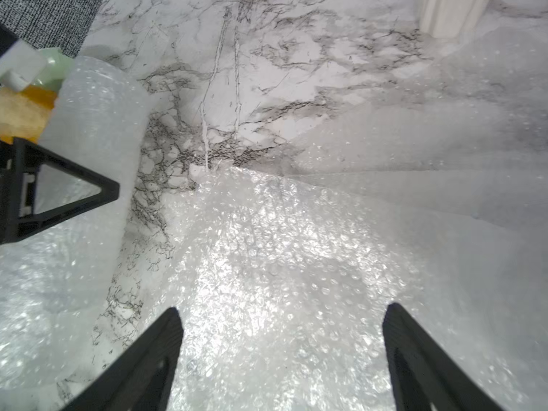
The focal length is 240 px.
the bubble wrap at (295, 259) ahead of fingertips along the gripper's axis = 13 centimetres
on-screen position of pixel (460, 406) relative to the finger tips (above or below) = below
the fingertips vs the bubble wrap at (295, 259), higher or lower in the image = lower
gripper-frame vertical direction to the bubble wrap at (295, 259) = down
